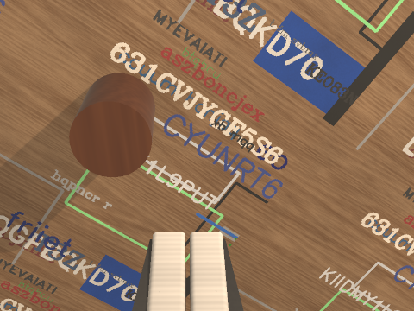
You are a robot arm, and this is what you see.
Prompt: The cylinder at (114, 126) nearer to the lens than the spot at pixel (332, 238)?
Response: yes

Prompt: Taking depth into account, what's the distance between the cylinder at (114, 126) and the spot at pixel (184, 182)?
Response: roughly 9 centimeters

Prompt: If I'm looking through this camera, how far away is the spot at pixel (383, 61)?
Response: roughly 31 centimeters

Prompt: what is distance of the spot at pixel (14, 138) to the camera
Response: roughly 32 centimeters

Prompt: the depth at the spot at pixel (216, 55)?
Response: roughly 31 centimeters

Prompt: From where this photo was taken, how far away is the spot at pixel (293, 24)?
Response: roughly 30 centimeters

Prompt: Is the camera closer to the spot at pixel (167, 3) than to the spot at pixel (184, 182)?
Response: yes

